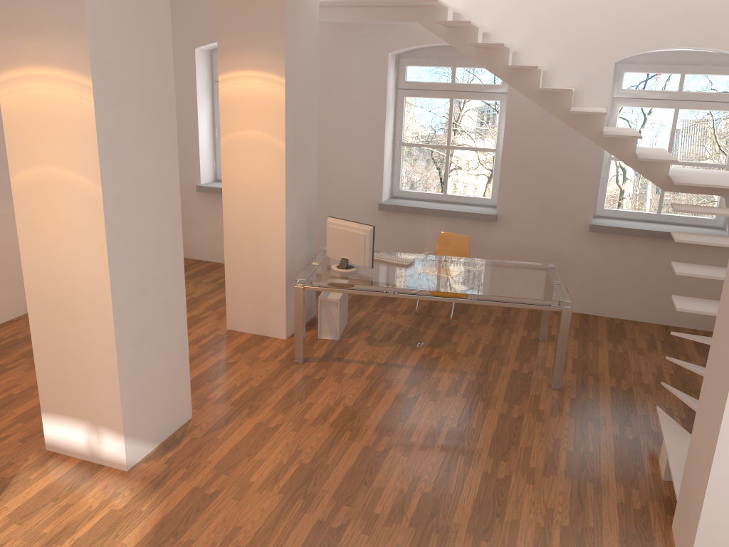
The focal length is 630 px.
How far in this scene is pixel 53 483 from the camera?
3.75m

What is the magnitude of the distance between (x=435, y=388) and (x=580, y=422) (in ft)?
3.68

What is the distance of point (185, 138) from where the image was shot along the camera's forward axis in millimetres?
7885

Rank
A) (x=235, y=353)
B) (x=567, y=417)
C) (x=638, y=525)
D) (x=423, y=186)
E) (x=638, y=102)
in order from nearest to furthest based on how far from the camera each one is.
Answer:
(x=638, y=525)
(x=567, y=417)
(x=235, y=353)
(x=638, y=102)
(x=423, y=186)

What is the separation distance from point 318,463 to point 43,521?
5.19ft

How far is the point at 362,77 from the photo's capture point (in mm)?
6946

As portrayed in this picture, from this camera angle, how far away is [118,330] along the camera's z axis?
12.0 ft

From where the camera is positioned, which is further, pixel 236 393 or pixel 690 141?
pixel 690 141

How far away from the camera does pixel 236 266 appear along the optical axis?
5.87m

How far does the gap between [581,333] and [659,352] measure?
0.72 m

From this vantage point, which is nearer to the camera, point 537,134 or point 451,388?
point 451,388

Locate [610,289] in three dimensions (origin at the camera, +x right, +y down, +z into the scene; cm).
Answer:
(261, 17, 670)

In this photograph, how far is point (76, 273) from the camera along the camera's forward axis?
11.8 feet

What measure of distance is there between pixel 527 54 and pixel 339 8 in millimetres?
1928

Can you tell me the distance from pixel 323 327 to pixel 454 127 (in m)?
4.19

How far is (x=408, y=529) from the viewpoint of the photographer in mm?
3477

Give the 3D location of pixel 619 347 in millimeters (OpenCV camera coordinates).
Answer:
(2422, 701, 6008)

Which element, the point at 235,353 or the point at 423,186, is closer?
the point at 235,353

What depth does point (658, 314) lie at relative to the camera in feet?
21.7

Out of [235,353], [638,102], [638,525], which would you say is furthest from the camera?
[638,102]

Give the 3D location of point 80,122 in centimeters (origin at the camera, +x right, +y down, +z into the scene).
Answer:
(-148, -79, 330)

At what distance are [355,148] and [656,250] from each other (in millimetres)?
3388

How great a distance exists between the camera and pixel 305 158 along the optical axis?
5.82m
